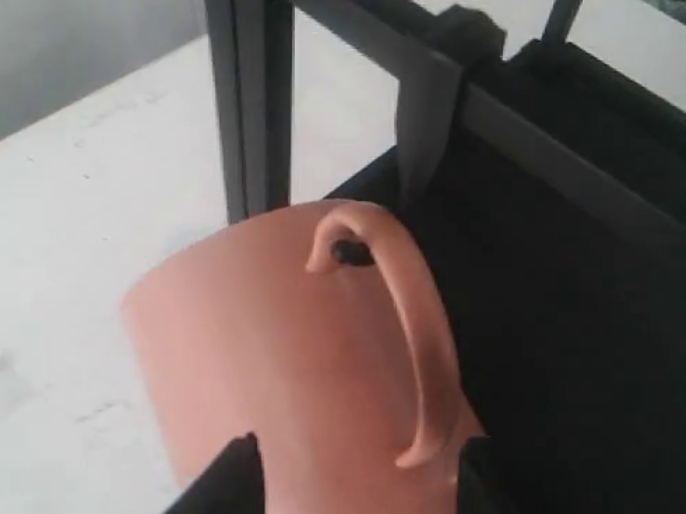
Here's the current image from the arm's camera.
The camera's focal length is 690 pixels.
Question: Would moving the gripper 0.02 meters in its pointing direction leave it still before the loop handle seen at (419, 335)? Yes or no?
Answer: yes

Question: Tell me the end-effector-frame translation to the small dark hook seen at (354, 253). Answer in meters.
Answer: 0.002 meters to the left, 0.026 meters up and 0.055 meters forward

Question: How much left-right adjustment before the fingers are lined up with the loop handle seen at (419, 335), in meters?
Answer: 0.012 meters to the right

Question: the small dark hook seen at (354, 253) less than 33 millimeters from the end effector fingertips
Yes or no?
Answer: no

